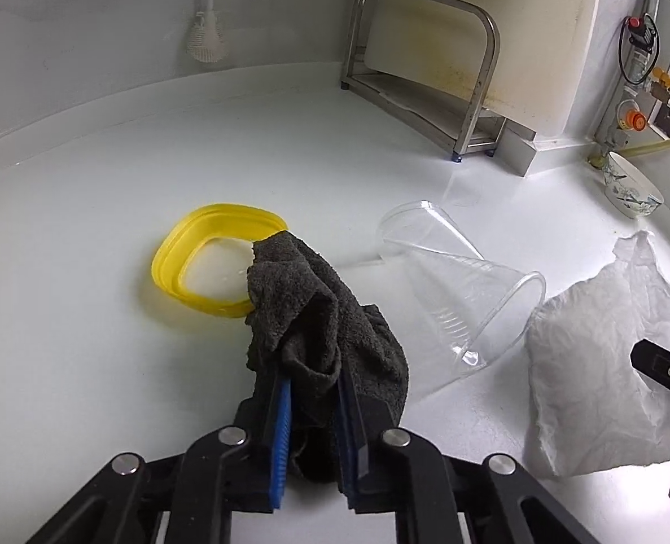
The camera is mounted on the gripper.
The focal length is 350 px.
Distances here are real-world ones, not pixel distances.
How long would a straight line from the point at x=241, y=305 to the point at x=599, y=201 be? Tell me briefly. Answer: Just about 49.3 centimeters.
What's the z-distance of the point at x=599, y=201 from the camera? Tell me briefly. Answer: Estimated at 38.4 centimeters.
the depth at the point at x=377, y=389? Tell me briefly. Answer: Roughly 12.6 centimeters from the viewpoint.
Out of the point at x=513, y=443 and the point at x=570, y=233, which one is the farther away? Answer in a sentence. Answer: The point at x=570, y=233 lies farther out.
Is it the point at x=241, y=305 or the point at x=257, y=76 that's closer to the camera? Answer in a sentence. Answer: It looks like the point at x=241, y=305 is nearer.
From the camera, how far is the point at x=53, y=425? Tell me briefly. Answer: Somewhere near 11.6 centimeters.
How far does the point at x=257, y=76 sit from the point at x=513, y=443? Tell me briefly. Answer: 44.7 centimeters or so.
